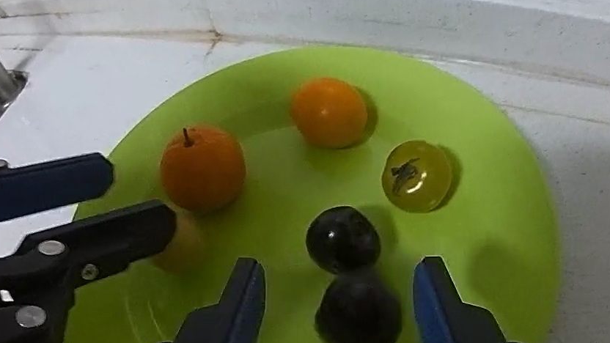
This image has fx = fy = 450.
After rotating the image 180 degrees, would the orange at column 330, row 111 be shown lower than the dark purple fruit at column 342, row 240?
yes

Going from the top of the image toward the bottom, which do you get to later: the dark purple fruit at column 342, row 240 or the orange at column 330, row 111?
the dark purple fruit

